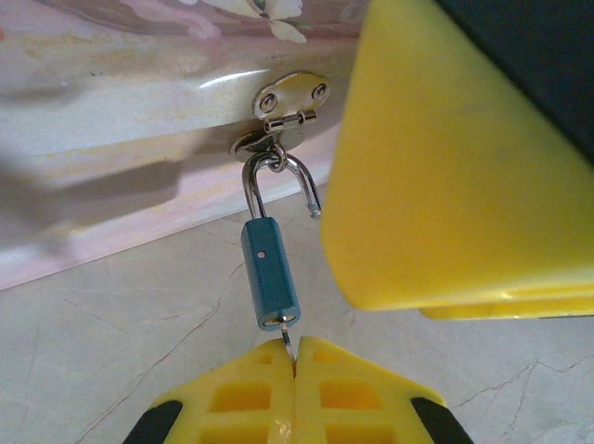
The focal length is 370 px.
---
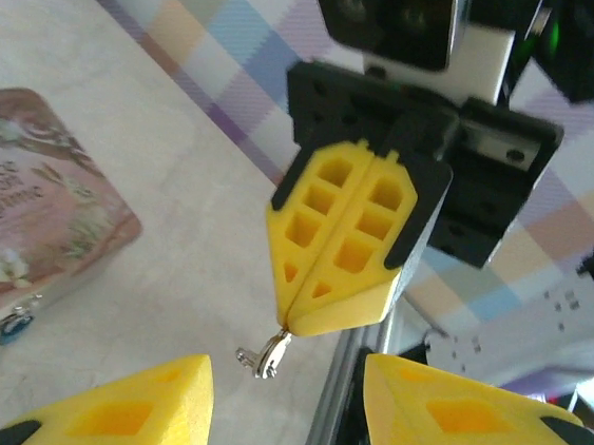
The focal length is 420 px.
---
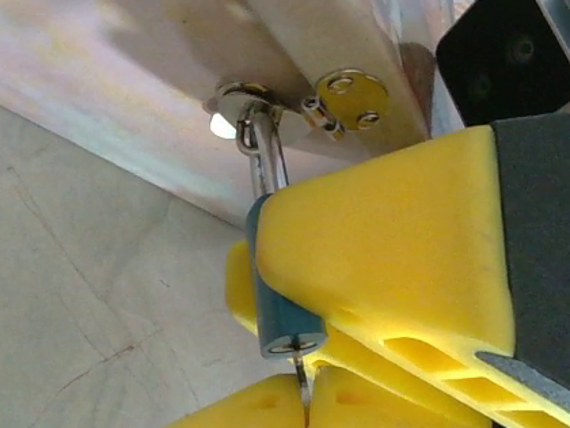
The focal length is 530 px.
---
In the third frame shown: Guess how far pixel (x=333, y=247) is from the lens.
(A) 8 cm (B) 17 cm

A

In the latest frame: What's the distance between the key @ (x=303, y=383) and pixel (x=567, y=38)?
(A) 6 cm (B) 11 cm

B

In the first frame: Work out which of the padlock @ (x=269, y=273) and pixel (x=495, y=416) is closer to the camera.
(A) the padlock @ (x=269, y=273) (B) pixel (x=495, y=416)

A

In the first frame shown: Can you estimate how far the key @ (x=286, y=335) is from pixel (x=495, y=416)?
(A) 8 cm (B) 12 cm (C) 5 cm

B

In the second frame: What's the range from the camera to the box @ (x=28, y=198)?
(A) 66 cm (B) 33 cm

B

